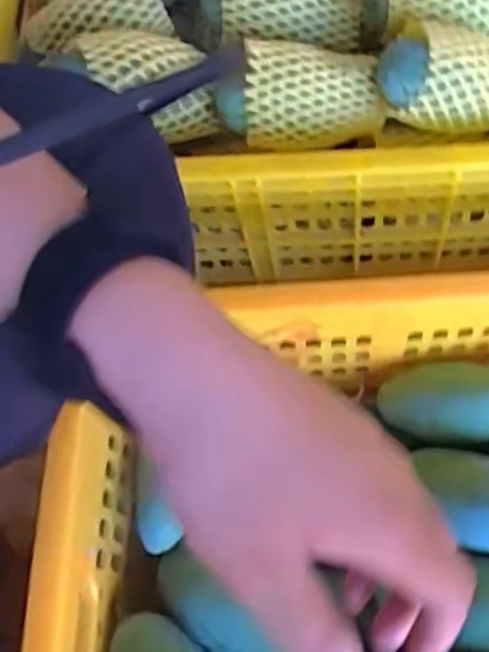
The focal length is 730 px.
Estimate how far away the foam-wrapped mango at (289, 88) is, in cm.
49.4
